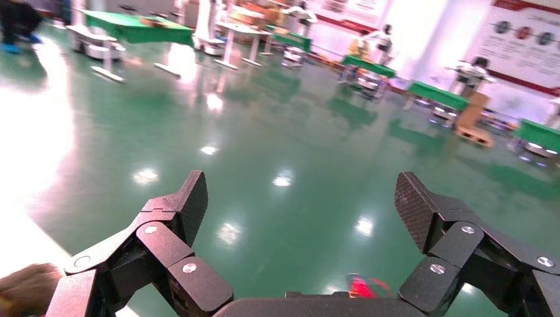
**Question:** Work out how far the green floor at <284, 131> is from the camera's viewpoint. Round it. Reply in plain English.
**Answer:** 10 feet, roughly.

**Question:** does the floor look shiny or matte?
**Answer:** it looks shiny, with bright spots of light reflecting off it.

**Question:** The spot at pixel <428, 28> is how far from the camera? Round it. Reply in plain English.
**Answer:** Its depth is about 16 feet.

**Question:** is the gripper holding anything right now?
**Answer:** no, its jaws are open with nothing between them.

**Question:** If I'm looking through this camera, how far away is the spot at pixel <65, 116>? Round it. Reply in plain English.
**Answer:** I'd say 7 feet.

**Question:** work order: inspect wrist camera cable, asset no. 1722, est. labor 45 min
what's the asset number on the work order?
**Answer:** the asset number is 1722.

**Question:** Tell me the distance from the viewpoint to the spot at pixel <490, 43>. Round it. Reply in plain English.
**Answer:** 16 feet, roughly.

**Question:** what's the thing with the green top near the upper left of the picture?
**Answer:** a table

